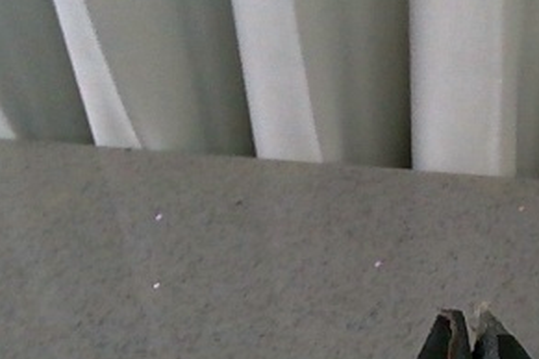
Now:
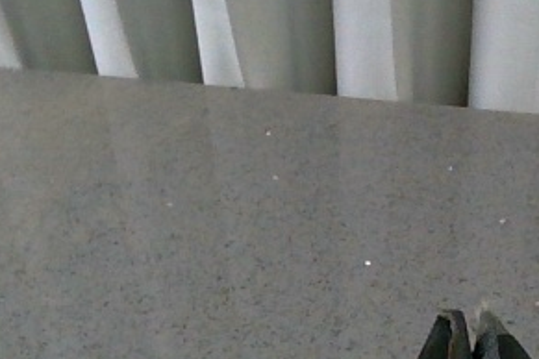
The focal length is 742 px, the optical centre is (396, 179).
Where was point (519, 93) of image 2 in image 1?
[468, 156]
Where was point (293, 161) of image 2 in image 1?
[182, 257]
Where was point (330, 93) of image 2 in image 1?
[246, 154]
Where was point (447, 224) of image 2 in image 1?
[362, 354]
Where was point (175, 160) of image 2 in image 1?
[35, 258]
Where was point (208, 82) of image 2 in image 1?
[100, 143]
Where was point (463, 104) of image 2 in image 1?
[404, 167]
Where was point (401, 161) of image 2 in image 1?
[316, 253]
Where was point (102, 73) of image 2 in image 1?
out of view
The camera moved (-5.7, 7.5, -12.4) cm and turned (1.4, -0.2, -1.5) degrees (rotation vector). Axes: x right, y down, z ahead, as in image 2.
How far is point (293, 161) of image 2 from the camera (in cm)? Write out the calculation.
Match in image 1: (182, 257)
Lens distortion: small
Without the rotation = (182, 257) rotated by (-1.4, 0.2, 1.5) degrees = (182, 270)
Shift in x = 182 − 293 = -111 px
Pixels from centre = 182 − 396 = -214 px
Depth = (focal length × move right − pixels from centre × move ahead) / shift = (742 × (-5.7) − (-214) × (-12.4)) / (-111) = (-4229.4 − 2653.6) / (-111) = -6883 / (-111) = 62.0 cm
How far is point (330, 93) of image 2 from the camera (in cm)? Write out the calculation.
Match in image 1: (246, 154)
Lens distortion: small
Without the rotation = (246, 154) rotated by (-1.4, 0.2, 1.5) degrees = (249, 168)
Shift in x = 249 − 330 = -81 px
Pixels from centre = 249 − 396 = -147 px
Depth = (focal length × move right − pixels from centre × move ahead) / shift = (742 × (-5.7) − (-147) × (-12.4)) / (-81) = (-4229.4 − 1822.8) / (-81) = -6052.2 / (-81) = 74.7 cm
